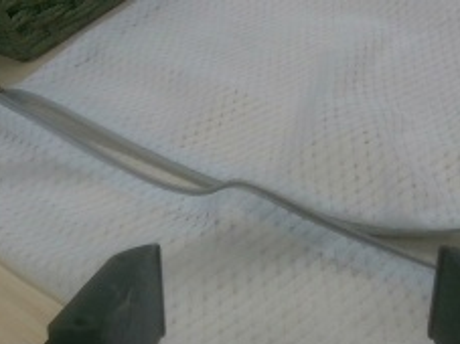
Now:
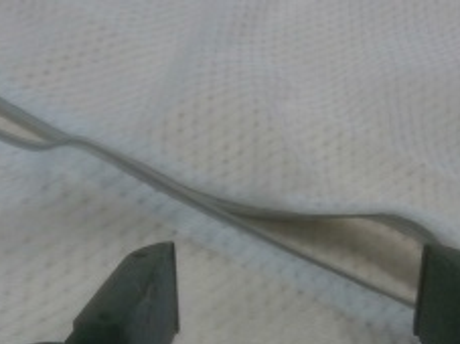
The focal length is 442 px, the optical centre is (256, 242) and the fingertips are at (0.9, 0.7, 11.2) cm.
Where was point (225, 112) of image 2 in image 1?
[352, 148]
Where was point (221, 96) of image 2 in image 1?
[347, 135]
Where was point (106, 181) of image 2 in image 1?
[263, 214]
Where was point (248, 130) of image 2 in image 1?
[375, 162]
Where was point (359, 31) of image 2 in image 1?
out of view
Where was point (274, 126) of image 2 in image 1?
[398, 156]
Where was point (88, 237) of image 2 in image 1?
[249, 262]
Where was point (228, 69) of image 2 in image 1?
[348, 111]
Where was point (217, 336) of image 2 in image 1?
[369, 342]
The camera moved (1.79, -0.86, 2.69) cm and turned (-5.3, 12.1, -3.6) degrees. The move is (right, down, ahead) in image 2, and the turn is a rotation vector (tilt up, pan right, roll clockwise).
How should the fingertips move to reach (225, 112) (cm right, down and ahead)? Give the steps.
In image 1: (352, 148)
Lens distortion: small
Without the rotation = (352, 148) rotated by (5.3, -12.1, 3.6) degrees = (265, 110)
Parallax in x = 265 - 225 = 40 px
Pixels from centre = 265 - 256 = 9 px
Depth = (focal length * move right - pixels from centre * move ahead) / parallax = (442 * 1.79 - 9 * 2.69) / 40 = (791.18 - 24.21) / 40 = 766.97 / 40 = 19.2 cm
Right of the camera = (x - centre x) * depth / focal length = (225 - 256) * 19.2 / 442 = -1.3 cm
Down from the camera = (y - centre y) * depth / focal length = (112 - 242) * 19.2 / 442 = -5.6 cm
Offset = (right, down, depth) - fingertips = (-1.3, -5.6, 19.2) - (0.9, 0.7, 11.2) = (-2.2, -6.3, 8.0) cm
Would closing now pinch that exact spot? no
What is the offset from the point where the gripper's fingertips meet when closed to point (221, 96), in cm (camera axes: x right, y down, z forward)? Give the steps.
In image 1: (347, 135)
Lens distortion: small
Without the rotation = (347, 135) rotated by (5.3, -12.1, 3.6) degrees = (261, 97)
Parallax in x = 261 - 221 = 40 px
Pixels from centre = 261 - 256 = 5 px
Depth = (focal length * move right - pixels from centre * move ahead) / parallax = (442 * 1.79 - 5 * 2.69) / 40 = (791.18 - 13.45) / 40 = 777.73 / 40 = 19.4 cm
Right of the camera = (x - centre x) * depth / focal length = (221 - 256) * 19.4 / 442 = -1.5 cm
Down from the camera = (y - centre y) * depth / focal length = (96 - 242) * 19.4 / 442 = -6.4 cm
Offset = (right, down, depth) - fingertips = (-1.5, -6.4, 19.4) - (0.9, 0.7, 11.2) = (-2.4, -7.1, 8.2) cm
Would closing now pinch that exact spot? no
